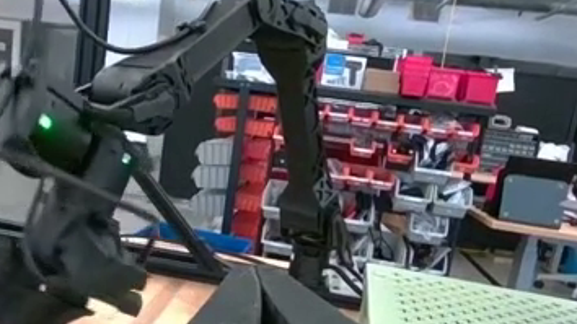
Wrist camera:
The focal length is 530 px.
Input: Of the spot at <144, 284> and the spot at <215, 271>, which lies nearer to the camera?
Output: the spot at <144, 284>
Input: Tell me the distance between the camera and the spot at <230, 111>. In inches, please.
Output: approximately 108.1 inches
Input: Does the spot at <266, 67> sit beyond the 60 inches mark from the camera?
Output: no
